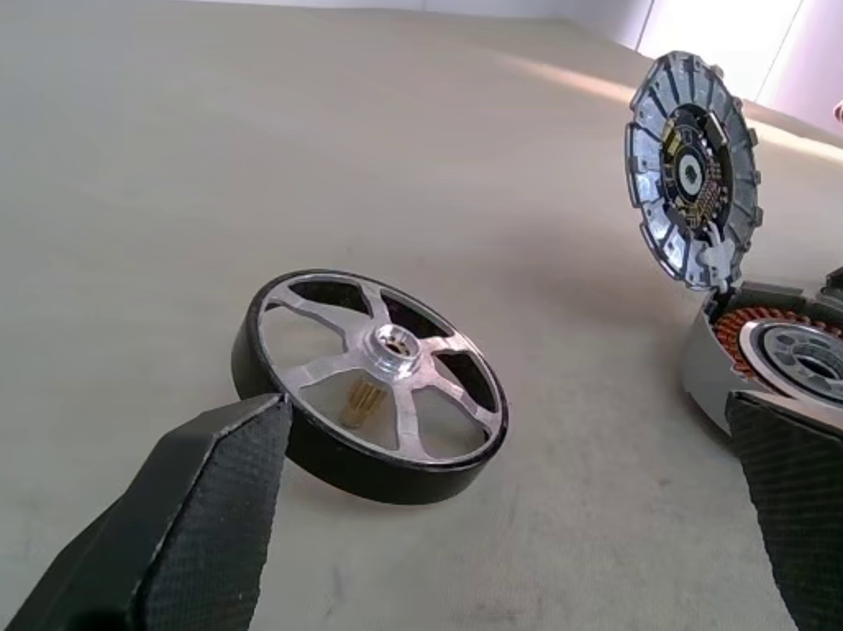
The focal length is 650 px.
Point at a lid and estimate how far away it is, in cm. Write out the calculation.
Pixel: (691, 143)
Opposite edges: (687, 52), (698, 289)
Size in the image = sqrt((698 - 687)**2 + (289 - 52)**2) = 237 px
Actual size ~ 9.1 cm
Depth = focal length * actual size / size in the image = 650 * 9.1 / 237 = 25.0 cm
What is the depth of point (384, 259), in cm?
27.9
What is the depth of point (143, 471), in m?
0.07
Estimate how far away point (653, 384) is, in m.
0.25
